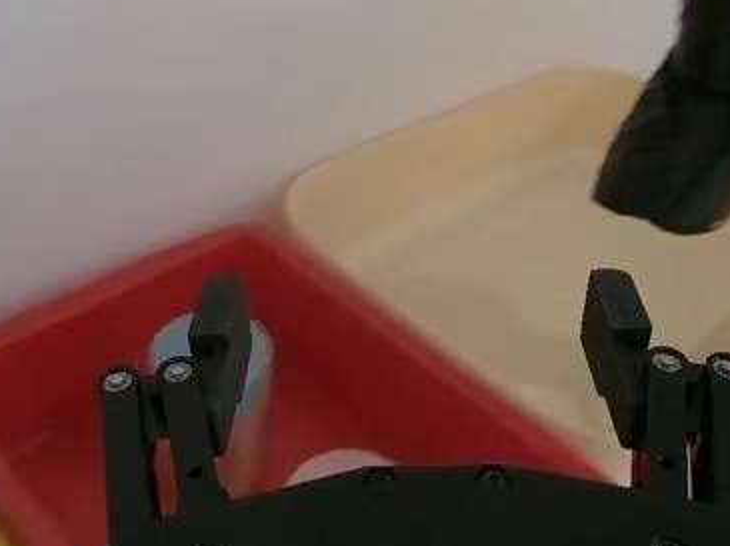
The surface at (41, 87) is at a depth of 0.32 meters.
For the surface at (151, 421) versus the surface at (423, 155), closer to the camera is the surface at (151, 421).
In the real scene, the surface at (587, 421) and the surface at (423, 155) are separated by 0.21 meters, point to point.
